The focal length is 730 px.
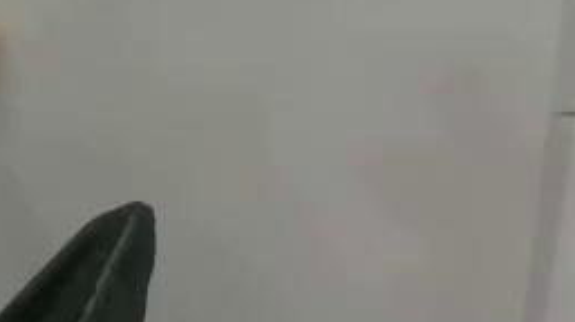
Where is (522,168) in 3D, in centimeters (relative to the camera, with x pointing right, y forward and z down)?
(15.8, 48.3, 0.5)

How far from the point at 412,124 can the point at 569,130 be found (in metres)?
0.100

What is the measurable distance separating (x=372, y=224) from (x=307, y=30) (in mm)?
163

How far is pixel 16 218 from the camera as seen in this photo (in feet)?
1.962

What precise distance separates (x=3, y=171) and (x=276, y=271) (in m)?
0.212

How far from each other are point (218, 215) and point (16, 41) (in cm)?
17.9

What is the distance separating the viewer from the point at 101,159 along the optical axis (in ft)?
1.787

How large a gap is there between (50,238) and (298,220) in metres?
0.204

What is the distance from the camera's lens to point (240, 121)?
1.645 feet

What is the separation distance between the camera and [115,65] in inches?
19.24

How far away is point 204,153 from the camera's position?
52.5cm

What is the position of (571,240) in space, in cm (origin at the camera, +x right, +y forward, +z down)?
(20.7, 51.3, 5.7)

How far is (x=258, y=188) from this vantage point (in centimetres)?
54.1

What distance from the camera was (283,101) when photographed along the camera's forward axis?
48.4 cm

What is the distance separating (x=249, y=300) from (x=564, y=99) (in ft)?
1.005

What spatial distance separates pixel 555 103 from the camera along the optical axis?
1.465 ft

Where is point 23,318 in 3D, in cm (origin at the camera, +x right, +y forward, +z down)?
(-3.9, 11.3, 2.4)

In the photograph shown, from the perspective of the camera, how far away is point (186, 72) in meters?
0.483
